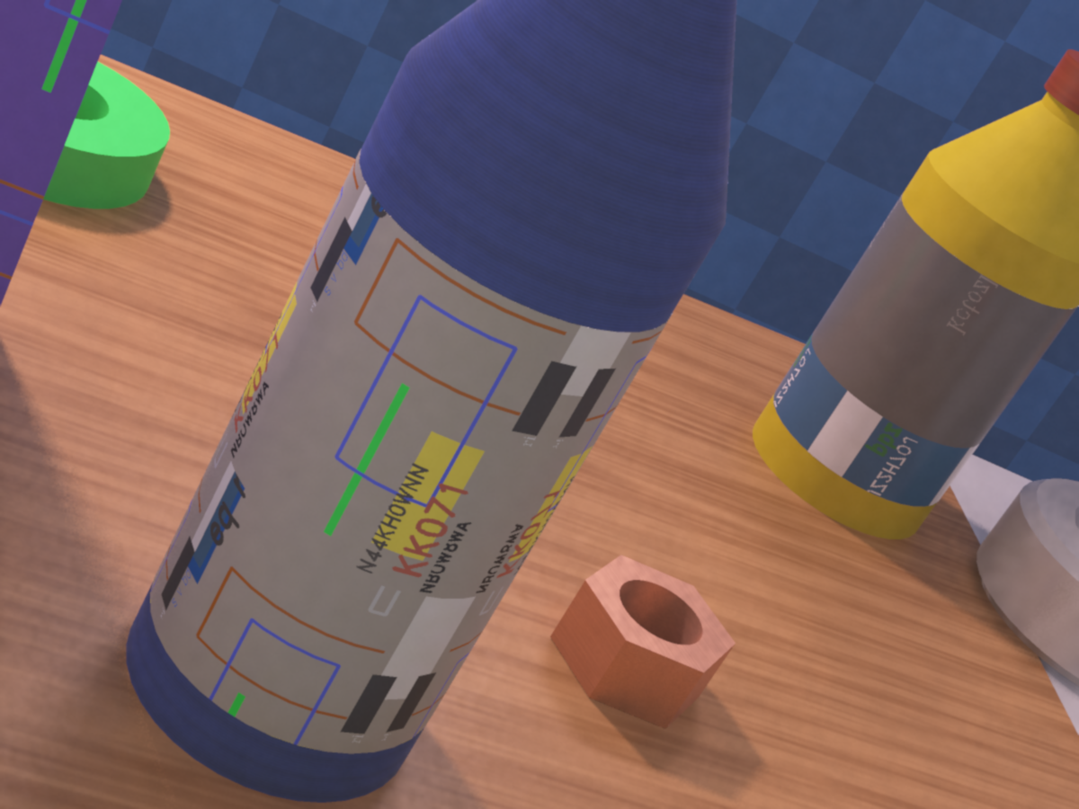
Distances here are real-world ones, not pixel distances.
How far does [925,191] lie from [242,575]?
12.18 inches

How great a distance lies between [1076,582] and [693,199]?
0.317 m

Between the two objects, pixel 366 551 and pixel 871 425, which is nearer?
pixel 366 551

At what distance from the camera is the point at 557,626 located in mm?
474

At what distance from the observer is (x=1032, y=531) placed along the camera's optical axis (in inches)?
23.89

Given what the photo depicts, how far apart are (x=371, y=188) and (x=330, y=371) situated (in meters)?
0.035

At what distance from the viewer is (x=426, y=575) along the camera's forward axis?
35.3cm

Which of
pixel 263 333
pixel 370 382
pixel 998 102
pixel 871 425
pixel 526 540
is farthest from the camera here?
pixel 998 102

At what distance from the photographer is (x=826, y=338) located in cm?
61.4

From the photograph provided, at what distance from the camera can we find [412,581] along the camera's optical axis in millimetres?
354

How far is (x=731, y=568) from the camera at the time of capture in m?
0.554

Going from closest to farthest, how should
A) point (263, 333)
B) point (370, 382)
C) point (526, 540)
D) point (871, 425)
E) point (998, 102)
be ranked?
point (370, 382), point (526, 540), point (263, 333), point (871, 425), point (998, 102)

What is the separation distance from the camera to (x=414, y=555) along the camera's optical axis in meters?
0.350

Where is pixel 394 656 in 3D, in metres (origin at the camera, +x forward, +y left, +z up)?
(0.364, 0.029, -0.051)

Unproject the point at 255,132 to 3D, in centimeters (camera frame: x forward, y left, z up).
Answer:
(65.5, 10.2, 9.8)

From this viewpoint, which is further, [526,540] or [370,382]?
[526,540]

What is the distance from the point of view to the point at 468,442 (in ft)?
1.107

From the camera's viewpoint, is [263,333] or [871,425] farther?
[871,425]

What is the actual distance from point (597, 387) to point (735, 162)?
65.5 centimetres

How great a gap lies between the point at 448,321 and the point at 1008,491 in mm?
442

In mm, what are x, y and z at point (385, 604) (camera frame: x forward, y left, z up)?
(356, 30, -39)

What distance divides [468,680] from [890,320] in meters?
0.219

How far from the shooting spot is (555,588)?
19.60 inches
